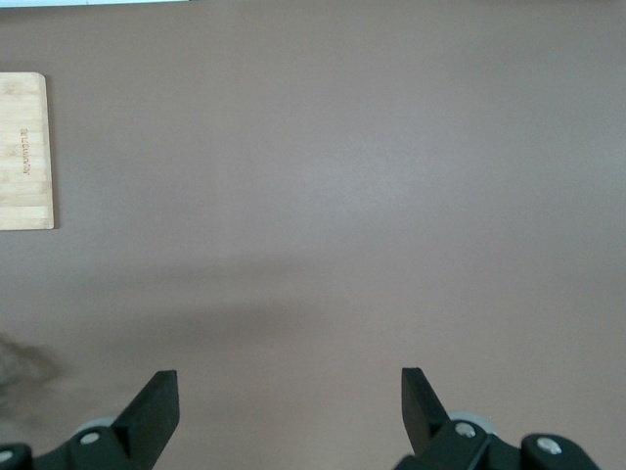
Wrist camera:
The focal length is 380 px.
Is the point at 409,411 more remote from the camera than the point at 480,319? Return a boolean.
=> false
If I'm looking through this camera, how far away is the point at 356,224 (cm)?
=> 61.2 cm
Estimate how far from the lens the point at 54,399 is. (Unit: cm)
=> 61.5 cm
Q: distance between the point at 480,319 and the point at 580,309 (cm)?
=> 17.0 cm
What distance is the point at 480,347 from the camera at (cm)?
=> 62.7 cm
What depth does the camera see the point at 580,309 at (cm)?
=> 62.7 cm
